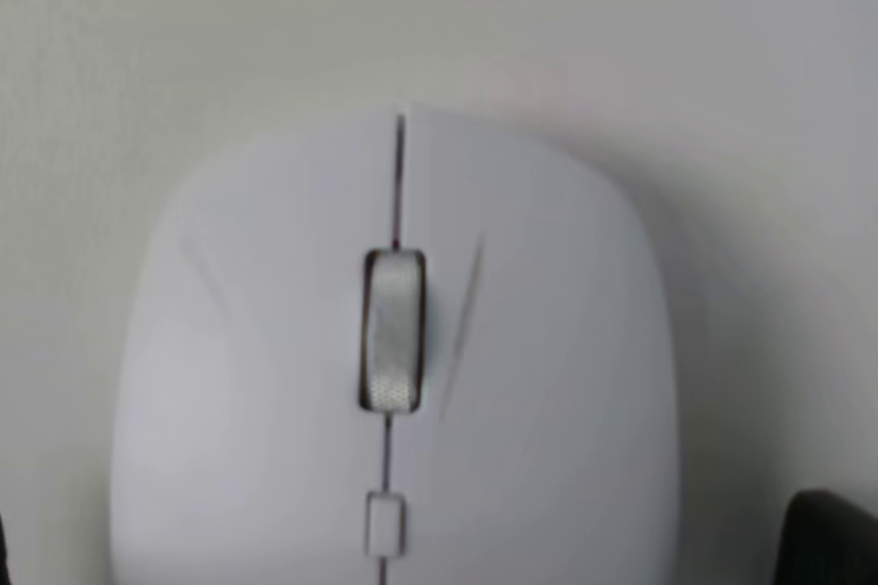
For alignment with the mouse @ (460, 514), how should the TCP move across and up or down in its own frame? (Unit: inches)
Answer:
right 0.3, then up 0.5
